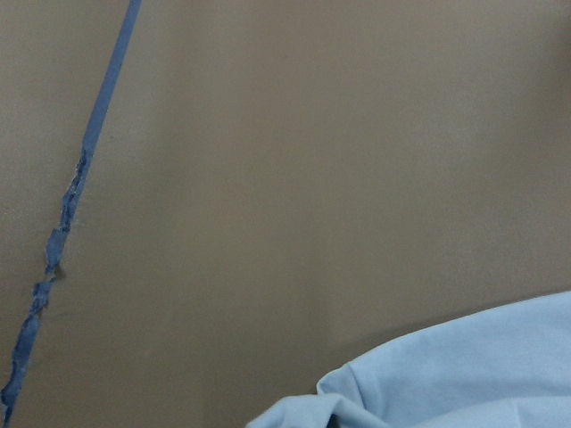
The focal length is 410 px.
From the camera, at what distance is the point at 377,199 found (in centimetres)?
24.6

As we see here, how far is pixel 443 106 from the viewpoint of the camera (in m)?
0.273

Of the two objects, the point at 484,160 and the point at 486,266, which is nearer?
the point at 486,266

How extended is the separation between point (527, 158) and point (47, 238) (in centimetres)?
29.2

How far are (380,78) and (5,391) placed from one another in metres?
0.285

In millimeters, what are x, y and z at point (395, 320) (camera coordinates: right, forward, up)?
(57, 217, -54)

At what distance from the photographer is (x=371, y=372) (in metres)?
0.202

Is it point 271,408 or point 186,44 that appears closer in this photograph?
point 271,408

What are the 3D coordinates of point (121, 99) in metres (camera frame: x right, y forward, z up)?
(-0.112, 0.282, 0.080)

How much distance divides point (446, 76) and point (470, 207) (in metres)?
0.100

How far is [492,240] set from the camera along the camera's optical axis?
23.4 cm

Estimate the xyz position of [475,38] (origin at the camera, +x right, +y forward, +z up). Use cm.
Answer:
(13.6, 29.8, 12.8)

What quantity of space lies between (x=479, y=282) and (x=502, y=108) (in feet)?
0.402

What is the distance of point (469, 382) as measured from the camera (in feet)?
0.659

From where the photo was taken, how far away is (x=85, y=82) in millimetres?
289

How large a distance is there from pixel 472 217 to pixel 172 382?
187 millimetres

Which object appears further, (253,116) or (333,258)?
(253,116)

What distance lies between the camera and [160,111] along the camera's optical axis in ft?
0.909

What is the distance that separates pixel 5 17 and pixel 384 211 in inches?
12.73

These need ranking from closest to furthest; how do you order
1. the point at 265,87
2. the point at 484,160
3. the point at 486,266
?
the point at 486,266, the point at 484,160, the point at 265,87

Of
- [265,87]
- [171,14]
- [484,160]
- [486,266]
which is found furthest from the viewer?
[171,14]

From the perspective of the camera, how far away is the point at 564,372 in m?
0.202

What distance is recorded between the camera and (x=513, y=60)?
289mm
